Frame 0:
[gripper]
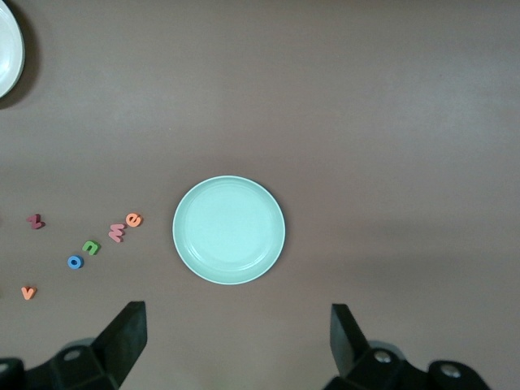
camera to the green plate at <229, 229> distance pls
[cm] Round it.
About 58 cm
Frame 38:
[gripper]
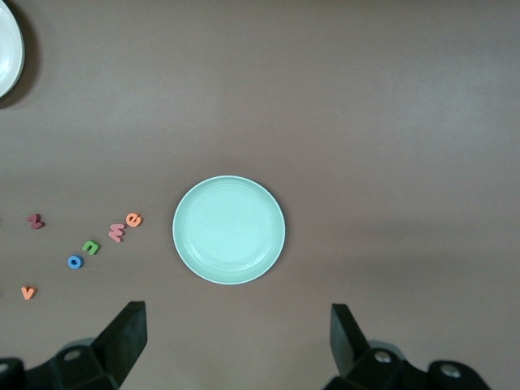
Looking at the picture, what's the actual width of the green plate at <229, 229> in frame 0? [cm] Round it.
About 20 cm
